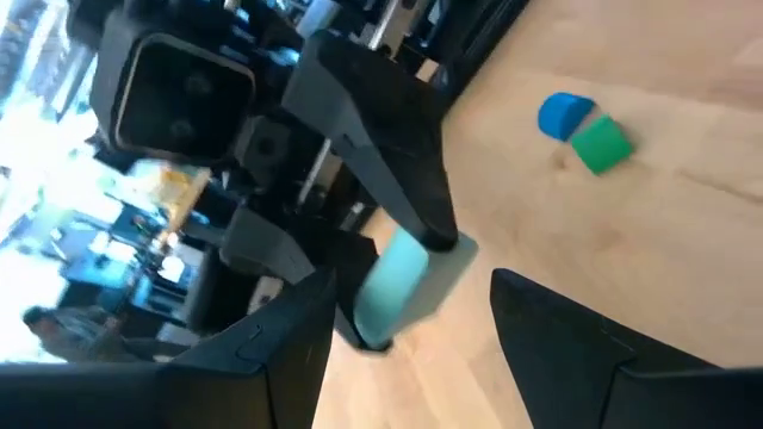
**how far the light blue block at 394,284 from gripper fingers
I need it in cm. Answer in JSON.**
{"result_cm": 1.2}

